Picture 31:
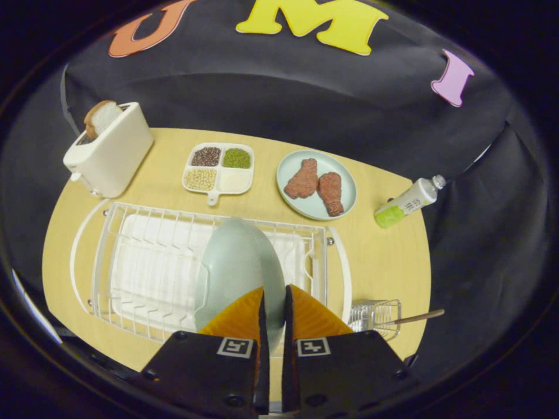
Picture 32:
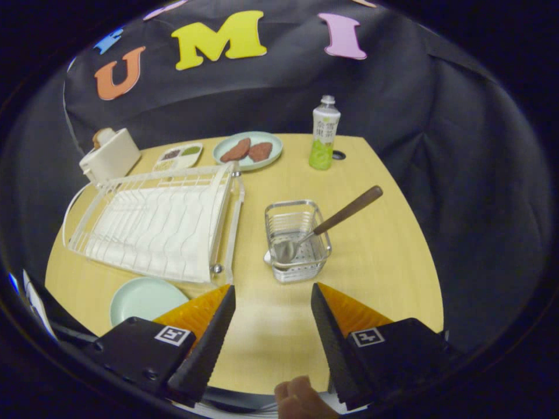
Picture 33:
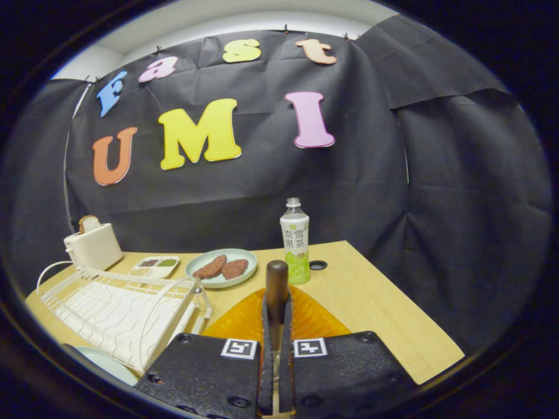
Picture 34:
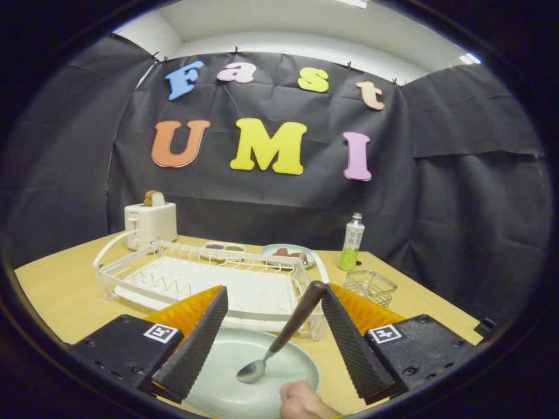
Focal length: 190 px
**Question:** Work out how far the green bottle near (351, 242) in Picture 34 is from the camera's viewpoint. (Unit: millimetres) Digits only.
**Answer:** 547

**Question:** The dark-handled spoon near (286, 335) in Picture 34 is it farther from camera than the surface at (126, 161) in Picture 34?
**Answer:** no

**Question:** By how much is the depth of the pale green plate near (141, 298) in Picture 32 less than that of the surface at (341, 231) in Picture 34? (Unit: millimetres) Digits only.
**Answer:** 683

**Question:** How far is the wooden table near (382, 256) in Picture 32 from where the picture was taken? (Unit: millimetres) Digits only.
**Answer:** 294

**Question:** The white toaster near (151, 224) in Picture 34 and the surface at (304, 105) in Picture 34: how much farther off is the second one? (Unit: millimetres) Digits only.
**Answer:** 397

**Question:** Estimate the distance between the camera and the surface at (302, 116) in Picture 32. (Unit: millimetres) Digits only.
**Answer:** 646

